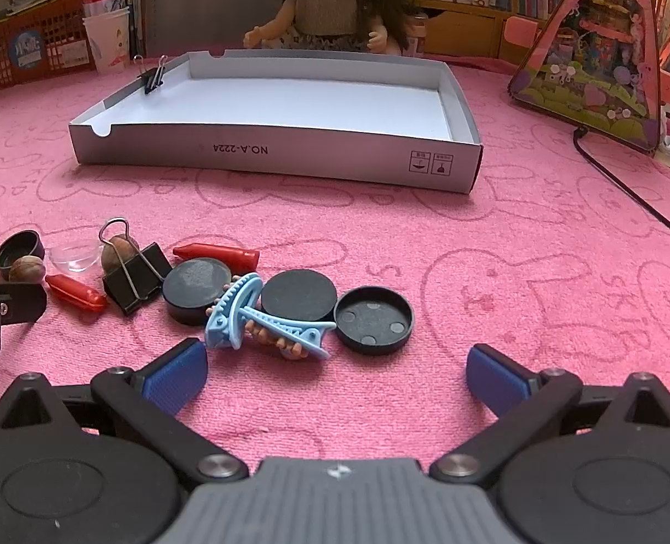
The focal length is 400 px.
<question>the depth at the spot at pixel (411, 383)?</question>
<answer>Somewhere near 6.1 in.</answer>
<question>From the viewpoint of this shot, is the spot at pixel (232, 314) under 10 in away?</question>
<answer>Yes</answer>
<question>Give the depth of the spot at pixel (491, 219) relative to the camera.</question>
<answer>The spot at pixel (491, 219) sits about 9.2 in away.</answer>
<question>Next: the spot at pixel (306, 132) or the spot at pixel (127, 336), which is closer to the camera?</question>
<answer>the spot at pixel (127, 336)</answer>
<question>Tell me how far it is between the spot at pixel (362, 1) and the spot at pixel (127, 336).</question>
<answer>Straight line: 18.6 in.</answer>
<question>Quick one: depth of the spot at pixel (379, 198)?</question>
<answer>That's 9.7 in.</answer>
